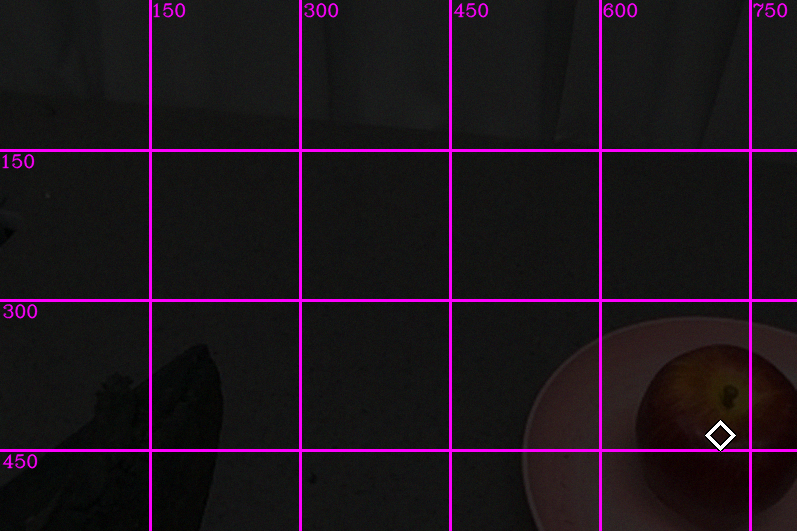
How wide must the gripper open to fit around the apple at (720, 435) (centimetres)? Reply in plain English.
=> Maybe 7.7 centimeters.
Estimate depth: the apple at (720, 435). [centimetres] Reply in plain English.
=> Looks like 38.5 centimeters.
